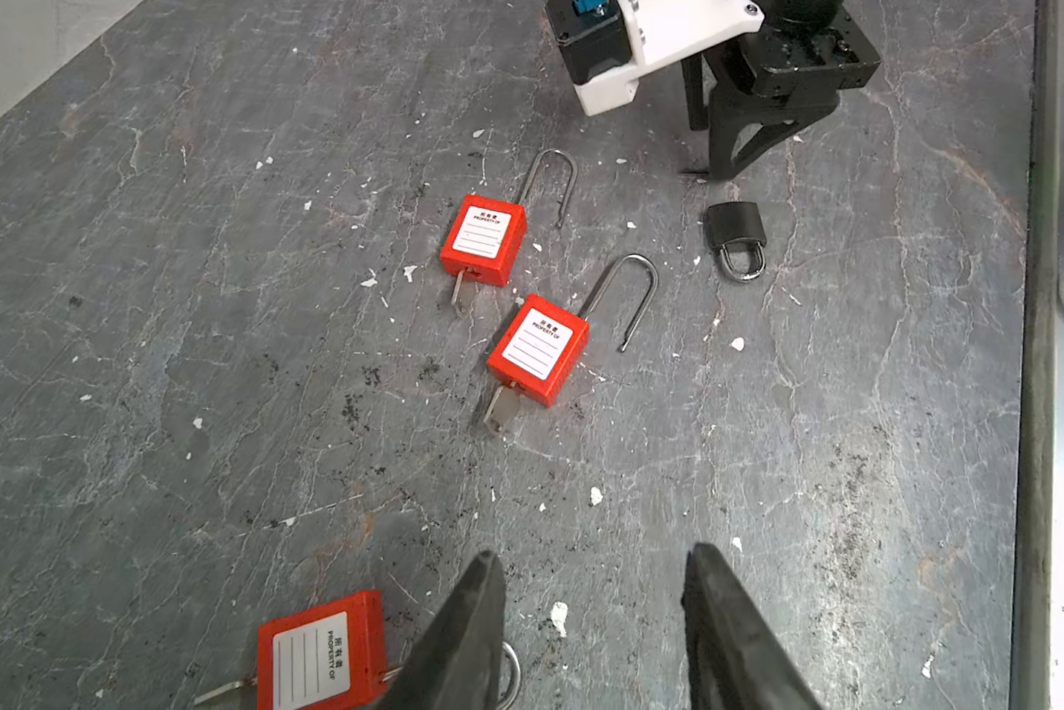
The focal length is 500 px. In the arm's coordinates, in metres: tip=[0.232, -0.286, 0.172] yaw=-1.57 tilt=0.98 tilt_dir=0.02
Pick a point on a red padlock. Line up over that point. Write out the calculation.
Red padlock: at (322, 651)
Where the gripper would land: (602, 596)
Error right in the picture ≈ -0.117 m
Error up in the picture ≈ -0.018 m
Picture right, in the arm's axes = (cos(yaw), sin(yaw)) = (cos(-1.57), sin(-1.57)) = (0.001, -1.000)
Picture up, in the arm's axes = (-sin(yaw), cos(yaw)) = (1.000, 0.001)
Move = error right · picture right + error up · picture up = -0.117 · (0.001, -1.000) + (-0.018) · (1.000, 0.001) = (-0.018, 0.117) m
New position = tip + move = (0.232, -0.286) + (-0.018, 0.117) = (0.214, -0.169) m
Length of the move = √((-0.018)² + 0.117²) = 0.118 m
Lined up to begin with (within 0.02 m)? 0.118 ≥ 0.02, so no
